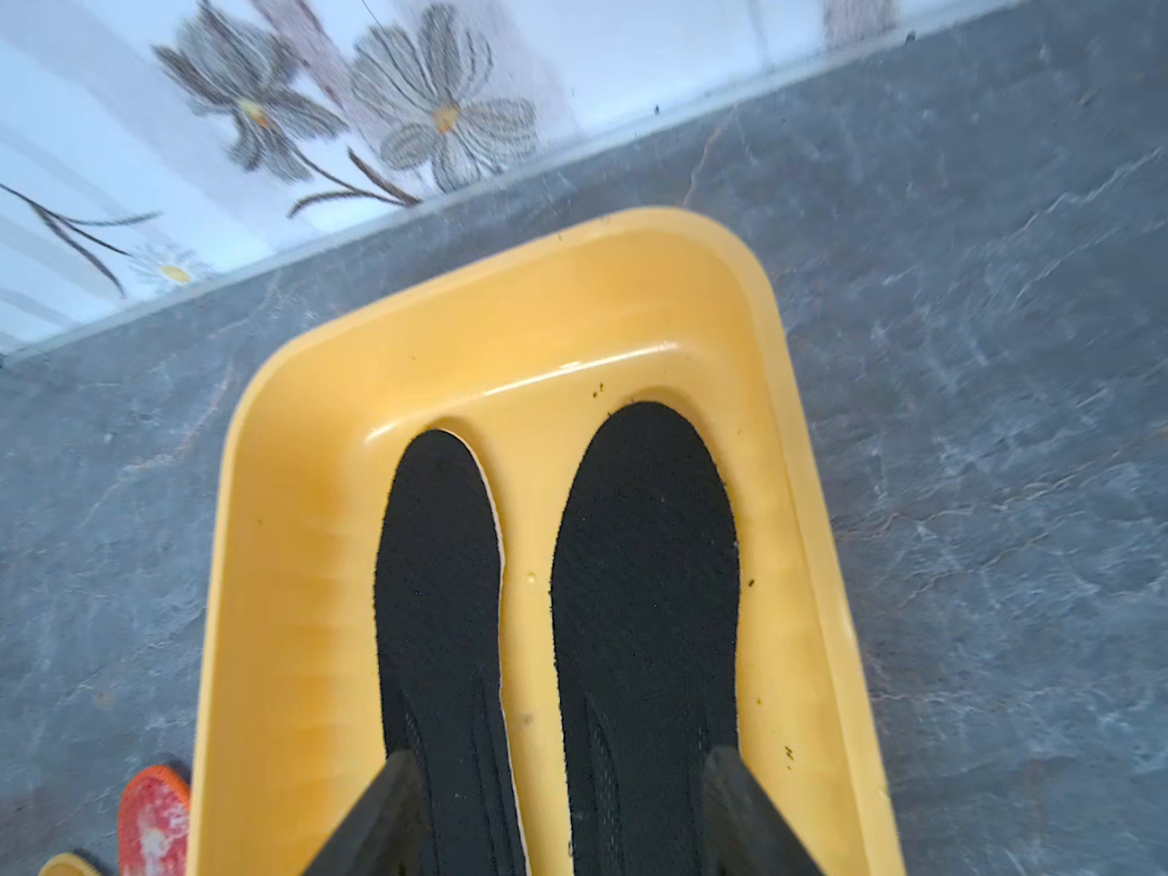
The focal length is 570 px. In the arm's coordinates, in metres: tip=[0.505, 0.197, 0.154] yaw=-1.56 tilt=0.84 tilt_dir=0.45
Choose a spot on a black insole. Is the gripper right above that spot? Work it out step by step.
Black insole: pixel (436, 595)
Where the gripper would land: (711, 711)
Error right in the image ~ -0.125 m
Error up in the image ~ 0.042 m
Image right, in the arm's axes = (cos(yaw), sin(yaw)) = (cos(-1.56), sin(-1.56)) = (0.011, -1.000)
Image up, in the arm's axes = (-sin(yaw), cos(yaw)) = (1.000, 0.011)
Move = error right * image right + error up * image up = -0.125 * (0.011, -1.000) + 0.042 * (1.000, 0.011) = (0.041, 0.125) m
New position = tip + move = (0.505, 0.197) + (0.041, 0.125) = (0.546, 0.322) m
Length of the move = sqrt(0.041**2 + 0.125**2) = 0.132 m
Lined up (within 0.02 m)? 0.132 >= 0.02, so no
